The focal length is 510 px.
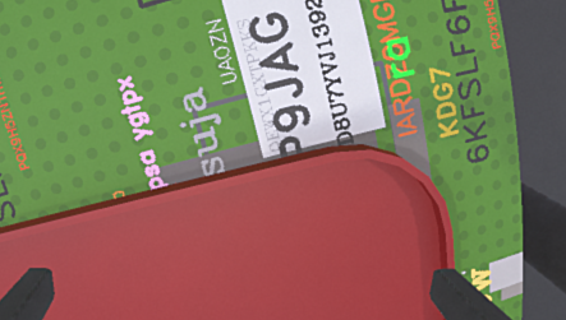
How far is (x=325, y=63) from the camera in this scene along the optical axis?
0.230 m

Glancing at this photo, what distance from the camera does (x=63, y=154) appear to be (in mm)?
222

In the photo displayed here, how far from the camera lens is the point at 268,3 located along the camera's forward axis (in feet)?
0.723

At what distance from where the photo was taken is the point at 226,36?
8.71 inches

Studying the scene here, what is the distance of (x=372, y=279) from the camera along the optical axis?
0.257m

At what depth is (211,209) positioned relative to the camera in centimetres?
23.6

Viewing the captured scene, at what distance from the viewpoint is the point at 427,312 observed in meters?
0.267

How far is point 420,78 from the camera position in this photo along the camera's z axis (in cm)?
23.8

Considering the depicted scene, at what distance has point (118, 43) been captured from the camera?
0.704 feet
